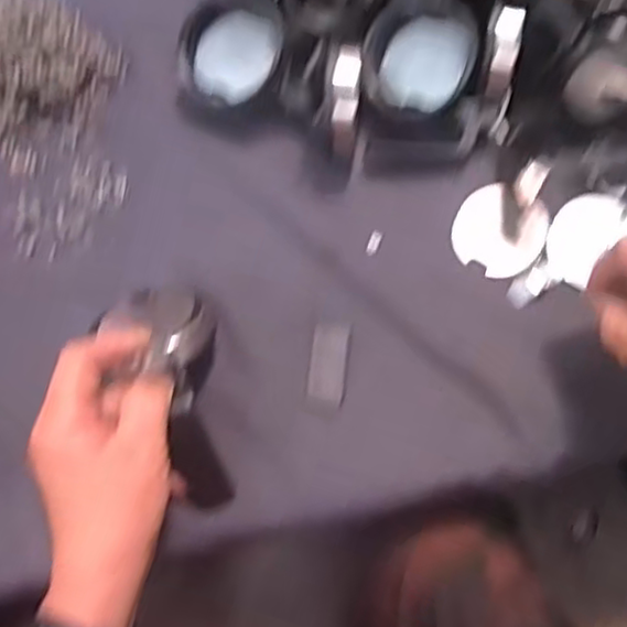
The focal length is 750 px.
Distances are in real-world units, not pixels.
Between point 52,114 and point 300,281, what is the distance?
0.21 m

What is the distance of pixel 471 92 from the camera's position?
476 millimetres

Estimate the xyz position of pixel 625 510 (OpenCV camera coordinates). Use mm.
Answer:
(362, 228, 845)

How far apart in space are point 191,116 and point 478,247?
21.6cm

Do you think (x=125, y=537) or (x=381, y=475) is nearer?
(x=125, y=537)

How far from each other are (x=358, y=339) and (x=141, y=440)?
5.84 inches

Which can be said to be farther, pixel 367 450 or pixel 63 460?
pixel 367 450

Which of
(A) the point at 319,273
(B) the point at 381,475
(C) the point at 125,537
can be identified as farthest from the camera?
(A) the point at 319,273

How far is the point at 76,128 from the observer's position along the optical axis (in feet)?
1.72

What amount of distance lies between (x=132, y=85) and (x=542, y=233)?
301mm

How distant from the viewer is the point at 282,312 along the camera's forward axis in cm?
45.8

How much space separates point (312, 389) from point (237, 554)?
0.50 metres

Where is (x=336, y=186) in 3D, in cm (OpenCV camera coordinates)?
(1.5, -8.3, 49.7)

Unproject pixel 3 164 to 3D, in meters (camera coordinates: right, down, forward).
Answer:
(-0.208, -0.099, 0.515)

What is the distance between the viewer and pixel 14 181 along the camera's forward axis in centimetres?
50.9

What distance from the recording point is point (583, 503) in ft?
2.79

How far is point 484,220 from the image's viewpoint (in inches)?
18.70

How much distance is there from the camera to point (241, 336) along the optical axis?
44.8 centimetres

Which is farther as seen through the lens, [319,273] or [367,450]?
[319,273]

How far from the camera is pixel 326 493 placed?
41.2 centimetres

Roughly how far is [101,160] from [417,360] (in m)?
0.25

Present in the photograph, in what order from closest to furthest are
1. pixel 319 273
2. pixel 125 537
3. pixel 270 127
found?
1. pixel 125 537
2. pixel 319 273
3. pixel 270 127

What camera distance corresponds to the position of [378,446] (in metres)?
0.42
